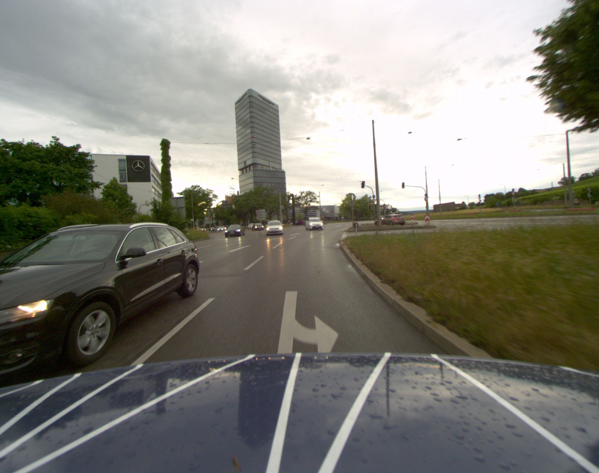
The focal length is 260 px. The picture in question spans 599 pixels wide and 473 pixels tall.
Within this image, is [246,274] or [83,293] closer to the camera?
[83,293]

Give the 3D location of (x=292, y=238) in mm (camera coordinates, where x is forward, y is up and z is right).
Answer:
(21311, -157, -545)

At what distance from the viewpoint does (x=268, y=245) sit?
55.1ft

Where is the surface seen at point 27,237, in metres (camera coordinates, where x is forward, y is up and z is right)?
(15.07, -0.05, -15.45)

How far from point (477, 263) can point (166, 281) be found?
6.15 meters

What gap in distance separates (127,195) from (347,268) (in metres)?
72.1

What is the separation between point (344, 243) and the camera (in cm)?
1487

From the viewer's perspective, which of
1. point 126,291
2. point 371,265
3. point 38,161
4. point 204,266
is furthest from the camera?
point 38,161

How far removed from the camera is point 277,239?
21.5 m

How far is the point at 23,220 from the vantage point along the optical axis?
574 inches

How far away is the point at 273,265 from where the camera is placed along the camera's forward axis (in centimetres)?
976

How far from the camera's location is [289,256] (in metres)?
11.7

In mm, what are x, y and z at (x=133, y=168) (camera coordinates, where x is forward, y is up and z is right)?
(71423, 18584, -45407)

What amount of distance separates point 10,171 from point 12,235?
19.6 m

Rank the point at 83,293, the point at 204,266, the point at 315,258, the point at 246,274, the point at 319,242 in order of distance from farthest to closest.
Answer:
the point at 319,242 > the point at 315,258 > the point at 204,266 > the point at 246,274 > the point at 83,293

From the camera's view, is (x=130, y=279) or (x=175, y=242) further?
(x=175, y=242)

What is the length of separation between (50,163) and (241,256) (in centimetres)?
3164

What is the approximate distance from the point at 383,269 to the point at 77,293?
589 cm

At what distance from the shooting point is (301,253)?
12.5 meters

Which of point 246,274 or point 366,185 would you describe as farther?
point 366,185

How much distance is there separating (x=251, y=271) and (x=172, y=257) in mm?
4027

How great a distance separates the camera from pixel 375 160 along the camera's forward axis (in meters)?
28.8

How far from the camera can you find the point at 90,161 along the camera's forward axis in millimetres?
31595
